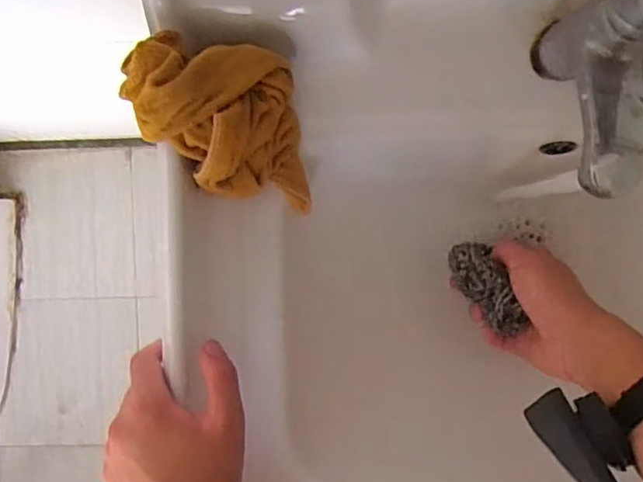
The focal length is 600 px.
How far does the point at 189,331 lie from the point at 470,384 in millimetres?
337

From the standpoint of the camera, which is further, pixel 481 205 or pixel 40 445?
pixel 40 445

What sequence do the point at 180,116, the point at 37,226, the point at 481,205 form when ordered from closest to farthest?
the point at 180,116 < the point at 481,205 < the point at 37,226

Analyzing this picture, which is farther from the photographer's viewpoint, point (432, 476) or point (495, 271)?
point (432, 476)

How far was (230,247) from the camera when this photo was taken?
1.469 ft

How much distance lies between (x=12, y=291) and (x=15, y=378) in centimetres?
18.2

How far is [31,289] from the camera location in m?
1.18

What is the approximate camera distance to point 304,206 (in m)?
0.48

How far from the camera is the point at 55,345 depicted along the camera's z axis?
3.902ft

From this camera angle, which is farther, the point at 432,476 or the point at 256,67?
the point at 432,476

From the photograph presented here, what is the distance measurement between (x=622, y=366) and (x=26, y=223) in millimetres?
1110

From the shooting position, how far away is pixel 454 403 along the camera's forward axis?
63.3 centimetres

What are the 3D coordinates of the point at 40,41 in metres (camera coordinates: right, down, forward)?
(-0.524, -0.373, 1.105)

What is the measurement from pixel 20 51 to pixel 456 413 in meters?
0.97

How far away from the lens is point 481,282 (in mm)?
503

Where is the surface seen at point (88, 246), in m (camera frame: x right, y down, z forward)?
(-0.466, 0.011, 1.181)

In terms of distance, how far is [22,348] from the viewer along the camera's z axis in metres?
1.18

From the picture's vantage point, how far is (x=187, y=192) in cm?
41.8

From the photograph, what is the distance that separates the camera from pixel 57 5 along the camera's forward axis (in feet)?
3.68

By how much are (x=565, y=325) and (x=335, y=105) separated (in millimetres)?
241

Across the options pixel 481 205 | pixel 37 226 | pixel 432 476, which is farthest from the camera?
pixel 37 226

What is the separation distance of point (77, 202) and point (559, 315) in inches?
39.60

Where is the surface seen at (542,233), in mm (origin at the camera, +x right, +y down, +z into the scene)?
(207, -7, 565)
